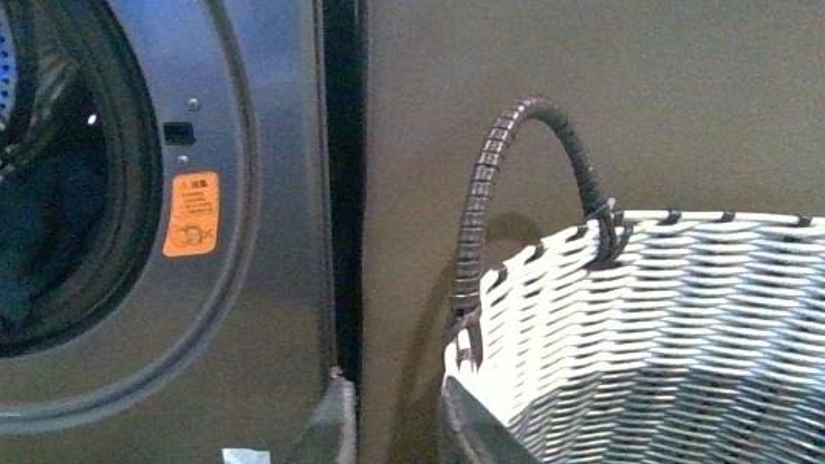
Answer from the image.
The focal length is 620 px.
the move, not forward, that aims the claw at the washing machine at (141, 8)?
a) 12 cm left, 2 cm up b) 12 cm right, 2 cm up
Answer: a
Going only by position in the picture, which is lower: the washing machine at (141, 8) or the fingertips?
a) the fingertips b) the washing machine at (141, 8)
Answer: a
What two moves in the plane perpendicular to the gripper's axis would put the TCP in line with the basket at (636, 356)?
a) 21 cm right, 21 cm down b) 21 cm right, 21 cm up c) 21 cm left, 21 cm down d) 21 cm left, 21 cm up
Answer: a
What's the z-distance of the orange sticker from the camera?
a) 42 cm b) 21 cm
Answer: a
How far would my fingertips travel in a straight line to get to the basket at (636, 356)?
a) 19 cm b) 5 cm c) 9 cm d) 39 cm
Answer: d
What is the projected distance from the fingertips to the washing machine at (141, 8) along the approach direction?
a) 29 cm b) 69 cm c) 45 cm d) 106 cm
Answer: a
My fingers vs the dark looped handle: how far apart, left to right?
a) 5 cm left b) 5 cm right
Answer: b
